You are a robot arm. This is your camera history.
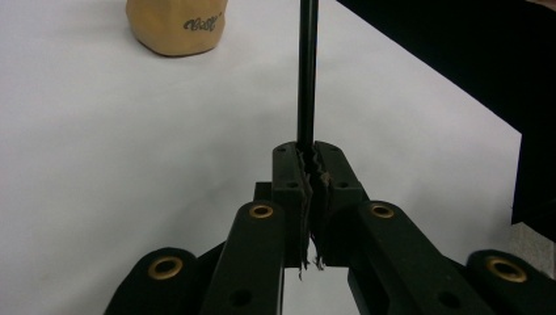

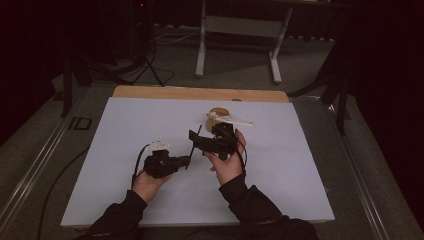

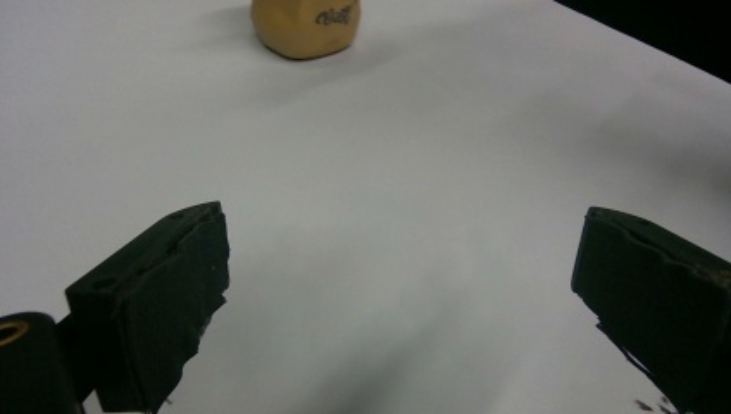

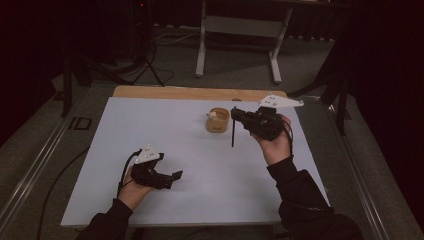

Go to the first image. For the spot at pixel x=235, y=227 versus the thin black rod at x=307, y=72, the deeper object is the thin black rod at x=307, y=72.
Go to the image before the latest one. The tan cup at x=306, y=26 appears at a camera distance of 10 inches.
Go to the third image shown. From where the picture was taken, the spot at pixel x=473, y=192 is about 9 inches away.
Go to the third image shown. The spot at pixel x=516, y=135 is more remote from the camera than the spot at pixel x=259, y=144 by 2 inches.
